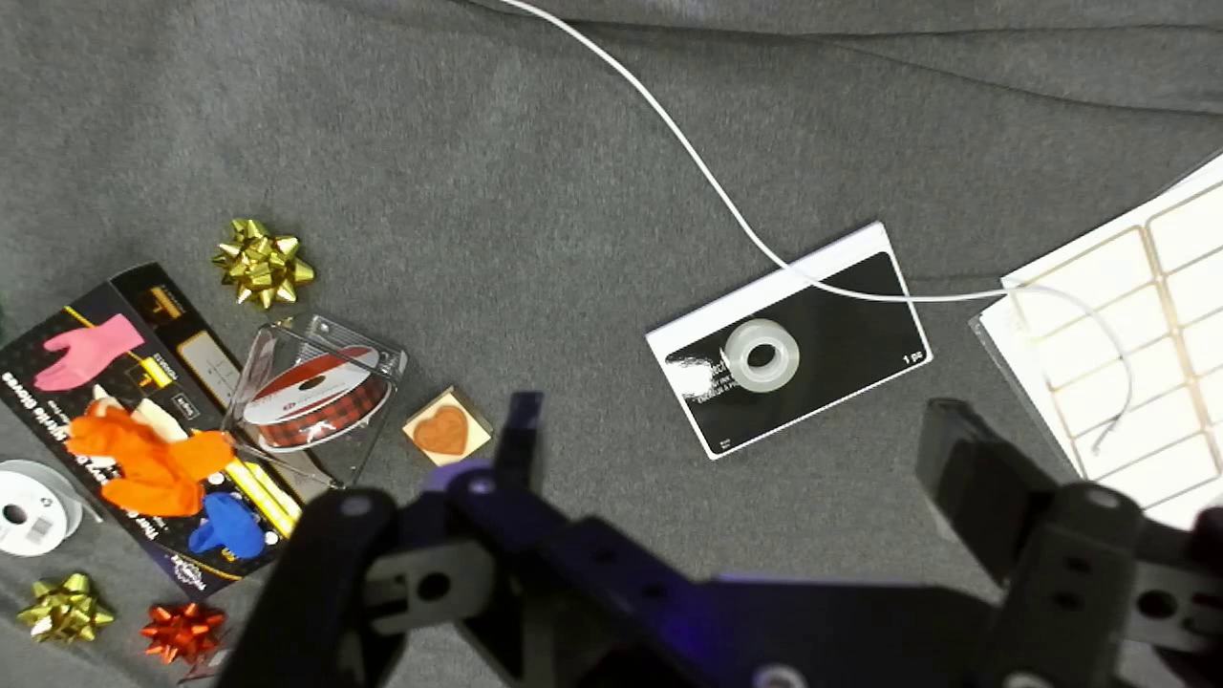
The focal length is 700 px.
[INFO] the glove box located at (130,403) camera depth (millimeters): 503
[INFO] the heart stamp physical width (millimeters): 54
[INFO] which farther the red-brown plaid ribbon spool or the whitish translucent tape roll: whitish translucent tape roll
